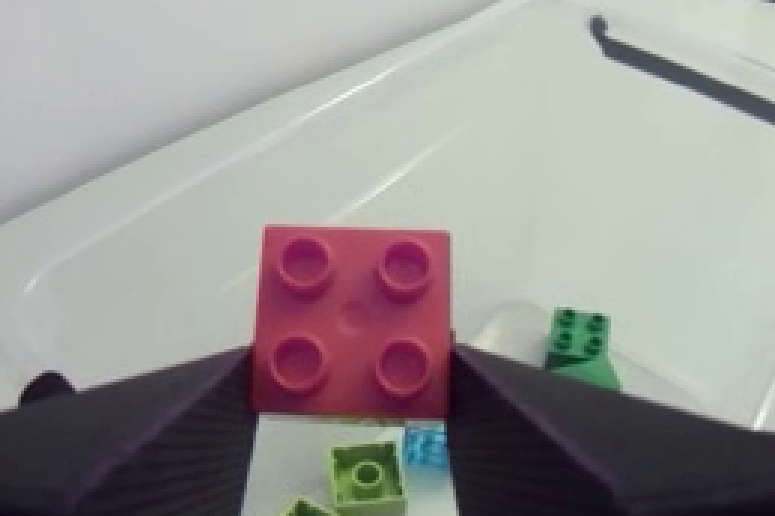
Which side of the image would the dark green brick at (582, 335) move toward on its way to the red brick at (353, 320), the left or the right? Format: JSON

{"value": "left"}

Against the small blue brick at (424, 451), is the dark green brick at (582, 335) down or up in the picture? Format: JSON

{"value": "up"}

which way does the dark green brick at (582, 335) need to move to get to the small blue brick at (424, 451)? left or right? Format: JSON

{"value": "left"}

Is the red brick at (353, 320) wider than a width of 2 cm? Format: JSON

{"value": true}

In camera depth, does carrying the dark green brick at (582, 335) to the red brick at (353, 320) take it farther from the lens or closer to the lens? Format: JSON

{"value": "closer"}

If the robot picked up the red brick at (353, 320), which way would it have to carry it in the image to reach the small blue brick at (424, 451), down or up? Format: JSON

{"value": "down"}

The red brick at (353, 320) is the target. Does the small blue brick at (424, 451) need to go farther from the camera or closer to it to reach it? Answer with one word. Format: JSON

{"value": "closer"}

